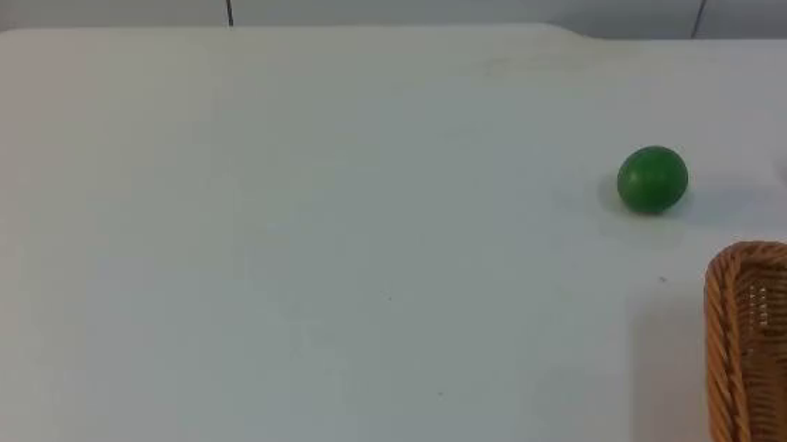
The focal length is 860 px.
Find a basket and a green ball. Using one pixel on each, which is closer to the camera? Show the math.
Basket: at (748, 396), depth ≈ 46.9 cm
Green ball: at (653, 178), depth ≈ 57.9 cm
Compare the depths: 46.9 < 57.9
Closer: basket
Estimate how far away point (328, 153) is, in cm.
65.0
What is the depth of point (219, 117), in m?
0.681
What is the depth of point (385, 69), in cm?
72.6
